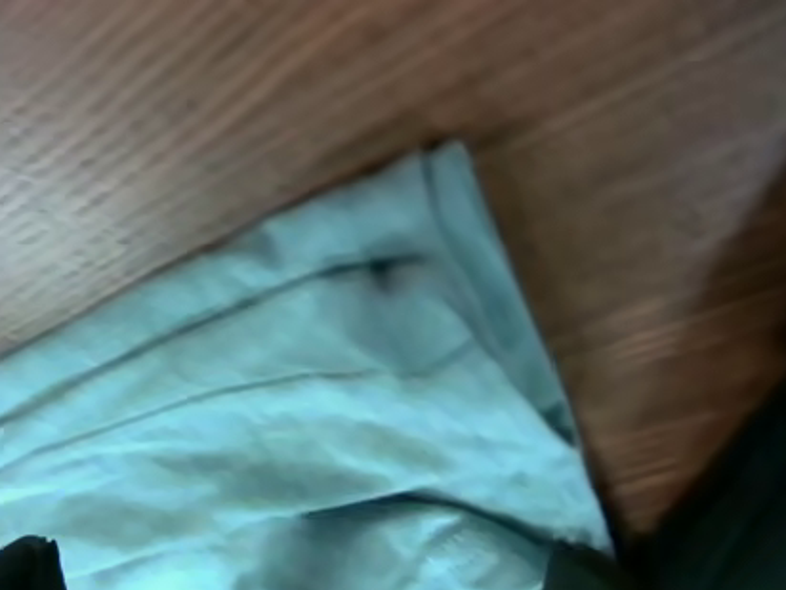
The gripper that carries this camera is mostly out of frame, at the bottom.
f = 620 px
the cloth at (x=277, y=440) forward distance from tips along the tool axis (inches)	2.7
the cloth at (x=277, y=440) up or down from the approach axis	down
